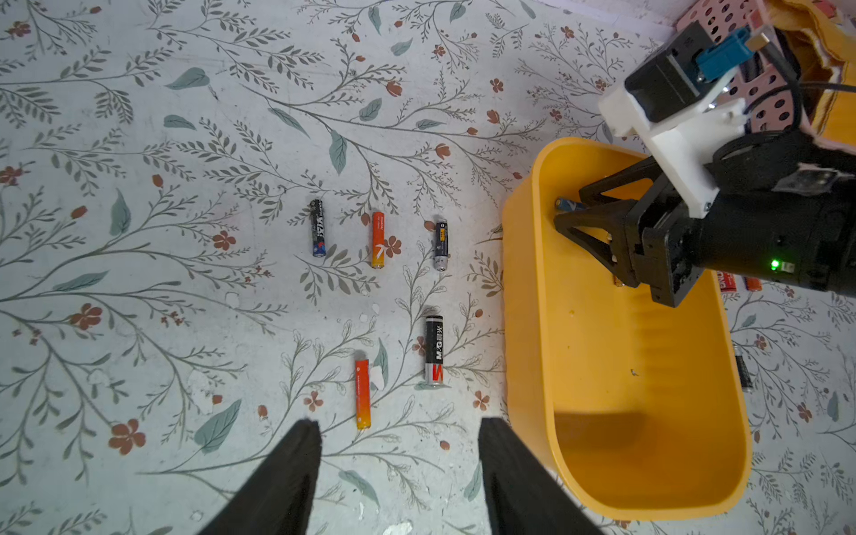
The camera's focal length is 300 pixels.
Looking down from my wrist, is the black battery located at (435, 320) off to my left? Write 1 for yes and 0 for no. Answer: 0
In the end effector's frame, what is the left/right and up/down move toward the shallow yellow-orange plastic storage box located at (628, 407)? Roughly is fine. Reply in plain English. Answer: Aligning the claw with the shallow yellow-orange plastic storage box located at (628, 407) in the tool frame takes 8 in right and 5 in down.
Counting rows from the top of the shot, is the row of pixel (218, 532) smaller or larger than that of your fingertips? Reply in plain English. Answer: The row number is larger for pixel (218, 532).
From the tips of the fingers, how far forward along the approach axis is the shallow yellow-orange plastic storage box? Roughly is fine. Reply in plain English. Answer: Measured along the approach axis, the fingertips are short of the shallow yellow-orange plastic storage box by 5 in.
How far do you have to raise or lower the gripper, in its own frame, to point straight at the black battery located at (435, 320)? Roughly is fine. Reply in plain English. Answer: The up/down move of the end effector in its own frame that lines it up with the black battery located at (435, 320) is 2 in down.
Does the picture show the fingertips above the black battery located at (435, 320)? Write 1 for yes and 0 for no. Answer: 0.
